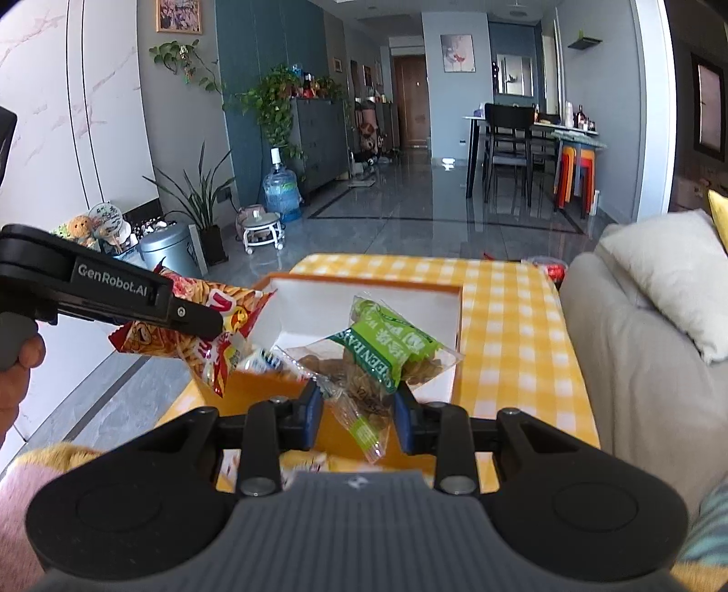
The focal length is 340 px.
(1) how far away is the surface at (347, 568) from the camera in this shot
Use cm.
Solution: 3.7 cm from the camera.
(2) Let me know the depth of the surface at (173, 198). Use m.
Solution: About 1.715 m.
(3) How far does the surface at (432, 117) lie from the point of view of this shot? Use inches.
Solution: It's about 160.6 in away.
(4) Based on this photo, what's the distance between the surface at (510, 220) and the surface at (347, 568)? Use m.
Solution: About 2.501 m.
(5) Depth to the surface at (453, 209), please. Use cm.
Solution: Estimated at 248.6 cm.
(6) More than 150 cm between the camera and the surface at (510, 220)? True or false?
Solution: true
